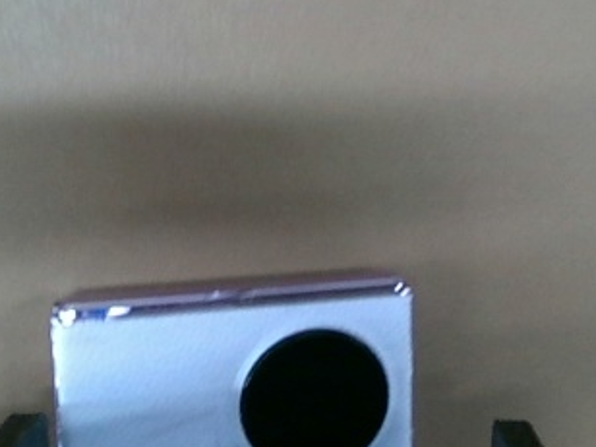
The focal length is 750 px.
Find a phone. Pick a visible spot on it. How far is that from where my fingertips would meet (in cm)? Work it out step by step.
Where the fingertips would meet: pixel (272, 435), depth ~ 16.4 cm
Phone: pixel (233, 415), depth ~ 14.9 cm
Forward = object depth - fingertip depth = 14.9 - 16.4 = -1.5 cm
Right of the fingertips ~ -0.7 cm
Down from the fingertips ~ -1.0 cm
Distance = sqrt(forward**2 + right**2 + down**2) = sqrt((-1.5)**2 + (-0.7)**2 + (-1.0)**2) = 1.9 cm
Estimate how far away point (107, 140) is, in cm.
15.9
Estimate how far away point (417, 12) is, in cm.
17.2
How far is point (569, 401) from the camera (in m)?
0.194
